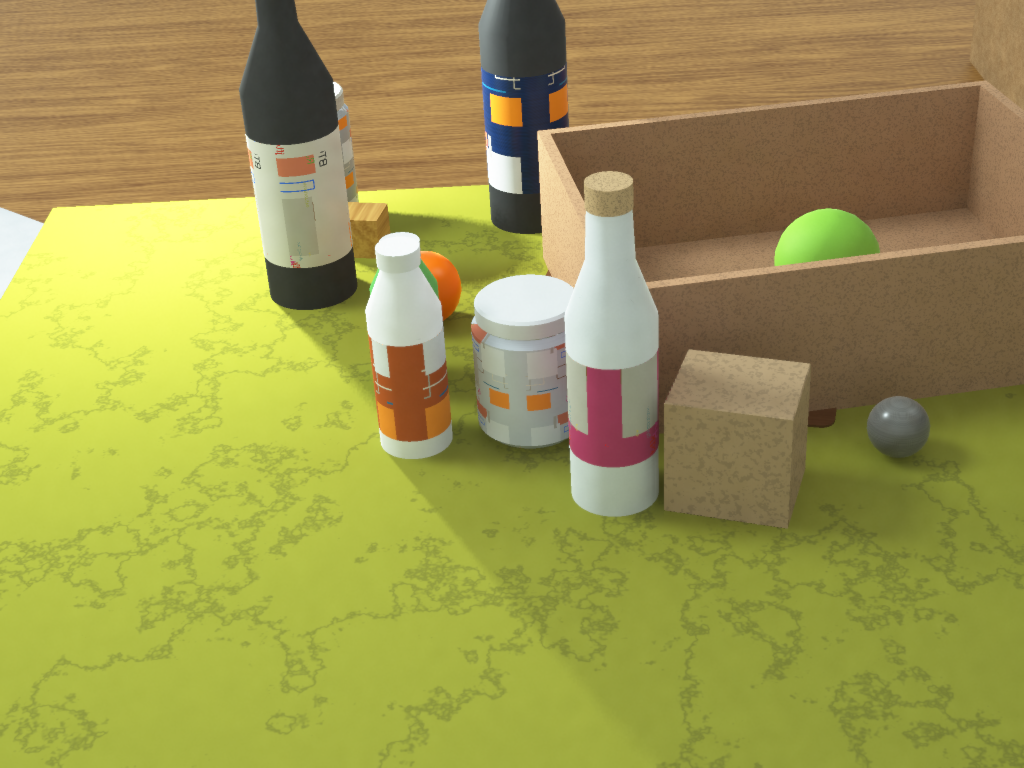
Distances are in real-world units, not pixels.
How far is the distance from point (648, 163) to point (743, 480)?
412 mm

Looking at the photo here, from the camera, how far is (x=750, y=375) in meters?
1.009

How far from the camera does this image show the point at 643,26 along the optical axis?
4546mm

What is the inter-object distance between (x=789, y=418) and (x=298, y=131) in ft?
1.584

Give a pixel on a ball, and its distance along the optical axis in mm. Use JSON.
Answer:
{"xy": [898, 427], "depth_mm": 1043}

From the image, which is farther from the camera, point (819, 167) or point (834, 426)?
point (819, 167)

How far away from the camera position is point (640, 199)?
1.337 metres

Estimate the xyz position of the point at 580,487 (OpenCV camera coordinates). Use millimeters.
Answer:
(46, 70, 1031)

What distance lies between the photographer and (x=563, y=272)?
125.8 centimetres

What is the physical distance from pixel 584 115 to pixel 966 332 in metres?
2.938

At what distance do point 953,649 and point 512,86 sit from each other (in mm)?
651

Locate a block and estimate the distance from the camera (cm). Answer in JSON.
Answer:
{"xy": [368, 227], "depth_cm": 136.2}

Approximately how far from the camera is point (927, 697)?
0.867m

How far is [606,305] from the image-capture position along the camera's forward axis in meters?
0.953

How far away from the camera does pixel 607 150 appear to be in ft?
4.292

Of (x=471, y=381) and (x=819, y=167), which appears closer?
(x=471, y=381)

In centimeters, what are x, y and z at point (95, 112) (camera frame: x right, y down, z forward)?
(-113.4, -73.9, 417.5)

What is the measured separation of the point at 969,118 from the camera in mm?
1349

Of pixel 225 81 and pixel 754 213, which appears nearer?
pixel 754 213
